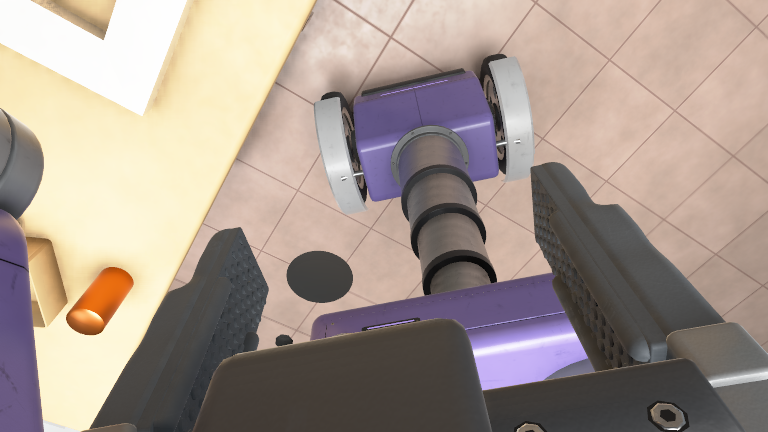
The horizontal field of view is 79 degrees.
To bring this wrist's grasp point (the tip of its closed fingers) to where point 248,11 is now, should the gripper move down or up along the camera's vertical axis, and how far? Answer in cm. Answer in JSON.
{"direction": "up", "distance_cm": 22.7}

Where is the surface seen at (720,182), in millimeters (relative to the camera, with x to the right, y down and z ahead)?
(1186, -118, 1650)

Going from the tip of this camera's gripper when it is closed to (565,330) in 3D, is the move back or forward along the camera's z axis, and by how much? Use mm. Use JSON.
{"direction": "forward", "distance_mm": 304}

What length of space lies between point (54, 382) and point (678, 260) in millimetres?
1998

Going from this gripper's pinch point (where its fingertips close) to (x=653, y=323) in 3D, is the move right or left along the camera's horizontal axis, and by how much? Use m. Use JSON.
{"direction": "right", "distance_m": 0.048}

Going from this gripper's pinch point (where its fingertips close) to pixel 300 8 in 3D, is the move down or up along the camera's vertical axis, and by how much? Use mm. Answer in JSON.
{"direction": "up", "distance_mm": 230}

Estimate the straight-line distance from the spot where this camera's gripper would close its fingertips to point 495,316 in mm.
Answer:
365

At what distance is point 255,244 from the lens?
1.748m

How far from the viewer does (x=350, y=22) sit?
135.5 centimetres

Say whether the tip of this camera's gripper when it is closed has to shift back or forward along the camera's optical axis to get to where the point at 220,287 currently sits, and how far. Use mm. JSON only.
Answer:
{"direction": "back", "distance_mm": 29}

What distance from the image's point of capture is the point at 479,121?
44.65 inches

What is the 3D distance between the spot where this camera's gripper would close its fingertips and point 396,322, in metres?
0.373

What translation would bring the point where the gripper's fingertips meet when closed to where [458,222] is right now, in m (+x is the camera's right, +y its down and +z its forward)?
(0.129, 0.006, 0.668)

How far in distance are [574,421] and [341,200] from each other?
1211 mm

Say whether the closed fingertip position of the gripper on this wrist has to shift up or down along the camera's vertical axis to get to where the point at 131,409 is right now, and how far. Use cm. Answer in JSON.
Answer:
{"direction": "down", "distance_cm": 3.4}

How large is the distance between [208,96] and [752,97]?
1.689 m

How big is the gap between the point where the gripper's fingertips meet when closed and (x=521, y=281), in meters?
0.406

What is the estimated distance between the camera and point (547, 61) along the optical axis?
4.668 feet

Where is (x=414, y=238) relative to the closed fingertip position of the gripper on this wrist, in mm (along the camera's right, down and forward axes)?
(55, 37, 723)

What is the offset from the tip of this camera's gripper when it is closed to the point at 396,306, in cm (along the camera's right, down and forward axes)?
(1.2, 9.9, 38.0)
